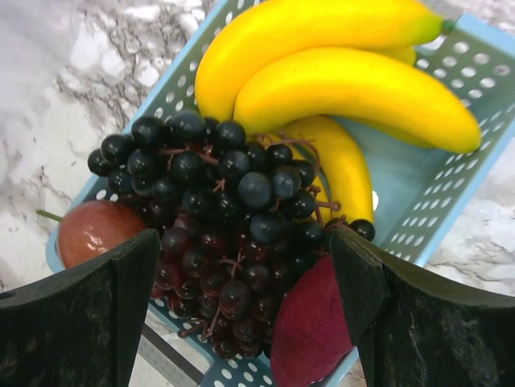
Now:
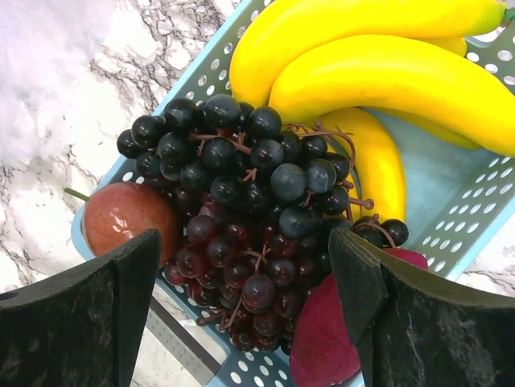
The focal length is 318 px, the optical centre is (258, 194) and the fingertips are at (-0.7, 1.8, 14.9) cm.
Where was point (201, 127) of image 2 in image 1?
[170, 142]
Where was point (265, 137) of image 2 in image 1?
[231, 148]
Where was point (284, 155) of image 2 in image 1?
[250, 164]
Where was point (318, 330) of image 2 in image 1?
[293, 330]
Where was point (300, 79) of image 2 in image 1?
[261, 92]
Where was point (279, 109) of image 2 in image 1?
[243, 121]
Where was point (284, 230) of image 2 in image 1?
[255, 236]
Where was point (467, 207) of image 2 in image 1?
[428, 203]
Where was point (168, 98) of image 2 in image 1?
[136, 116]
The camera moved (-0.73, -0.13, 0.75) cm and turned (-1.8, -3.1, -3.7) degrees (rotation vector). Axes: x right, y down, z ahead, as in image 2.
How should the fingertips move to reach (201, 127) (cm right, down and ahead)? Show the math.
Match in image 1: (170, 142)
Lens distortion: small
Without the rotation = (170, 142) rotated by (1.8, 3.1, 3.7) degrees = (192, 127)
Parallax in x = 192 − 201 = -9 px, too small to triangulate
Depth by eye ≈ 17.1 cm
Right of the camera = (x − centre x) × depth ÷ focal length = (201 − 258) × 17.1 ÷ 318 = -3.1 cm
Down from the camera = (y − centre y) × depth ÷ focal length = (127 − 194) × 17.1 ÷ 318 = -3.6 cm
Offset = (right, down, depth) − fingertips = (-3.1, -3.6, 17.1) − (-0.7, 1.8, 14.9) = (-2.4, -5.4, 2.2) cm
Would the fingertips close on that exact spot? no
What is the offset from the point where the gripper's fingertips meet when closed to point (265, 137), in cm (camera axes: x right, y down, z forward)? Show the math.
Match in image 1: (231, 148)
Lens distortion: small
Without the rotation = (231, 148) rotated by (1.8, 3.1, 3.7) degrees = (252, 137)
Parallax in x = 252 − 265 = -13 px
Pixels from centre = 252 − 258 = -6 px
Depth = (focal length × move right − pixels from centre × move ahead) ÷ parallax = (318 × (-0.73) − (-6) × 0.75) ÷ (-13) = (-232.14 − (-4.5)) ÷ (-13) = -227.64 ÷ (-13) = 17.5 cm
Right of the camera = (x − centre x) × depth ÷ focal length = (265 − 258) × 17.5 ÷ 318 = 0.4 cm
Down from the camera = (y − centre y) × depth ÷ focal length = (137 − 194) × 17.5 ÷ 318 = -3.1 cm
Offset = (right, down, depth) − fingertips = (0.4, -3.1, 17.5) − (-0.7, 1.8, 14.9) = (1.1, -4.9, 2.6) cm
Would the fingertips close on that exact spot? no
